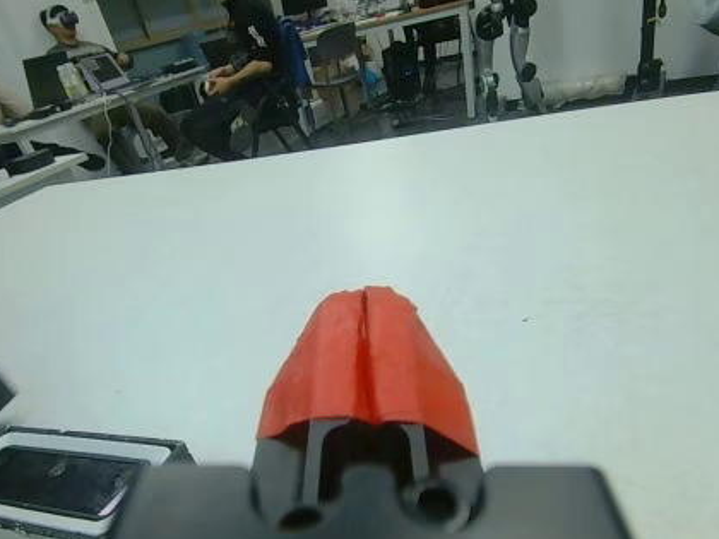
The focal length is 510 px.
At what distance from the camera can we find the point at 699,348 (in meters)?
0.214

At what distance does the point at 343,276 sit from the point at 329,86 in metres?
2.868

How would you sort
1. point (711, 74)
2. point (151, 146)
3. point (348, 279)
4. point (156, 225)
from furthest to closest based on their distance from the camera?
point (151, 146) → point (711, 74) → point (156, 225) → point (348, 279)

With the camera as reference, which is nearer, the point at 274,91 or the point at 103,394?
the point at 103,394

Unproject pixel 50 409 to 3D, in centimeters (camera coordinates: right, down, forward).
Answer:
(-17.4, 7.8, 27.9)

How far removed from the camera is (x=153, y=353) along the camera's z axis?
31.7 centimetres

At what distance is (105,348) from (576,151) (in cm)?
42.7

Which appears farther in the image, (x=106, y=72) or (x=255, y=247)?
(x=106, y=72)

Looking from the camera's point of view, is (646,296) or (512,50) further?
(512,50)

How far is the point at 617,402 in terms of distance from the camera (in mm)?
193

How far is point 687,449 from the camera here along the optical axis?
0.542 ft

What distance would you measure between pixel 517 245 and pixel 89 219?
0.546 metres

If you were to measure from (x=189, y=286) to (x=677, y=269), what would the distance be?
32.9 centimetres

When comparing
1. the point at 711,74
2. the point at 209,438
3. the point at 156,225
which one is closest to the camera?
the point at 209,438

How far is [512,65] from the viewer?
2.277 m

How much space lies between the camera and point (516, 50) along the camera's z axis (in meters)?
2.244

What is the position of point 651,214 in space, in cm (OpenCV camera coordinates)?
(19.2, -3.5, 34.5)

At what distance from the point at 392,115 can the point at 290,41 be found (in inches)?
35.81

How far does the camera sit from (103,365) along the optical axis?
31.6cm

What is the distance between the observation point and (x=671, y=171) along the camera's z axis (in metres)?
0.403

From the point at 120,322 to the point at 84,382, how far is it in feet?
0.242

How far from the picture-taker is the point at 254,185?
2.055 ft

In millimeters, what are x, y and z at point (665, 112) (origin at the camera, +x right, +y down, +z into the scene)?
(306, -155, 538)
